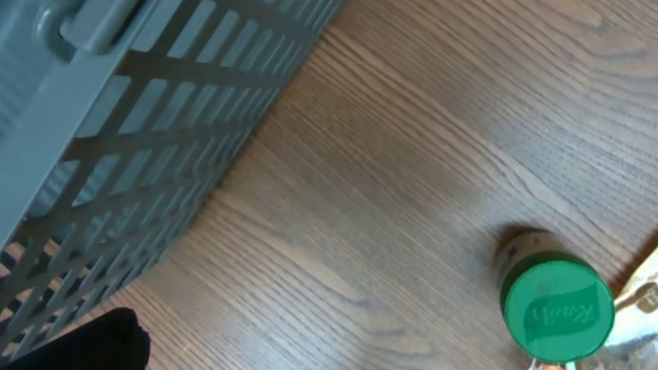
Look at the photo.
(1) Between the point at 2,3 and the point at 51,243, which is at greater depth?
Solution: The point at 2,3
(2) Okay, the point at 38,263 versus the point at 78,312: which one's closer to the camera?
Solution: The point at 38,263
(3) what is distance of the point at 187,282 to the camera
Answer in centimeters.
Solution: Around 44.4 cm
